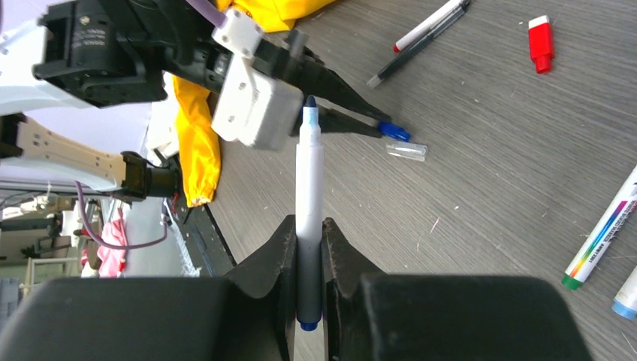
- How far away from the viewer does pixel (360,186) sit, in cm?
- The camera is 35.2 cm from pixel (360,186).
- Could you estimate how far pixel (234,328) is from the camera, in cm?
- Depth: 4.6 cm.
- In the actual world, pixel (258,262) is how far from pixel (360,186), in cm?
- roughly 26.9 cm
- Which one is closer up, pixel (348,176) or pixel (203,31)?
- Pixel (203,31), it seems.
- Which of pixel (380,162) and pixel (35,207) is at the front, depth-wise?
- It's pixel (380,162).
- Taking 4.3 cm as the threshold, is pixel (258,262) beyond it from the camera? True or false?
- True.
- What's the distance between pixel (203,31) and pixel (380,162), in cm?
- The distance is about 20.1 cm.
